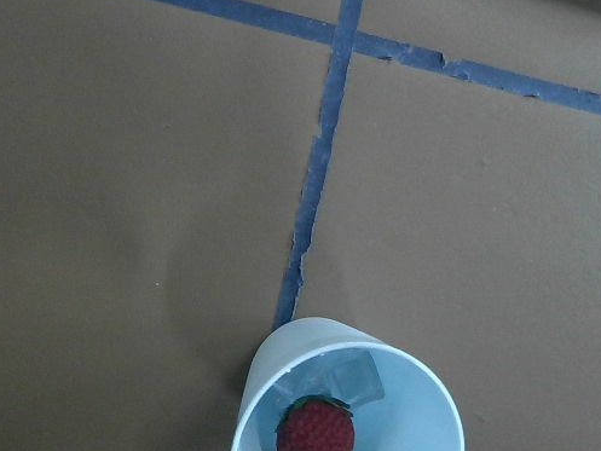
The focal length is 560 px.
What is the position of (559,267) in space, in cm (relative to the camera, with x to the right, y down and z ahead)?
(12.9, 2.1, 27.8)

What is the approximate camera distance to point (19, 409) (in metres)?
0.248

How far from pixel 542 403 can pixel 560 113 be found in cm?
14.5

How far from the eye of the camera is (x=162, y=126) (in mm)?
248

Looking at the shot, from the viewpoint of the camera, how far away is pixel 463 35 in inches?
10.35

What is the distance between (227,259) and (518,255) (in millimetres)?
141

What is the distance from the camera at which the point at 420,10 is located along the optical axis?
0.259 m

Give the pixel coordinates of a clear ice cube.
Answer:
(354,377)

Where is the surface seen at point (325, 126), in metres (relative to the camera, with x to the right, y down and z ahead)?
(0.012, -0.046, 0.257)

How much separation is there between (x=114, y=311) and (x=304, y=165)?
106 millimetres

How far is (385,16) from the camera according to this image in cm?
25.7

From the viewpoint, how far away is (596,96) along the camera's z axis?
27.4 centimetres

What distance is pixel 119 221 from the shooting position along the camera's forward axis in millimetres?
248

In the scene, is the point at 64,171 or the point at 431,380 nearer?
the point at 431,380

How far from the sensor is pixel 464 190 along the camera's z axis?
26.8cm

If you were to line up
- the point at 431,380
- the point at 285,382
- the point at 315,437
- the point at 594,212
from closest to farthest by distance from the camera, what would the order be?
the point at 431,380, the point at 315,437, the point at 285,382, the point at 594,212

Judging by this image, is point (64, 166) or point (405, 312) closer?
point (64, 166)

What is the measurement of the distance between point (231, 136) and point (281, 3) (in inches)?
2.52
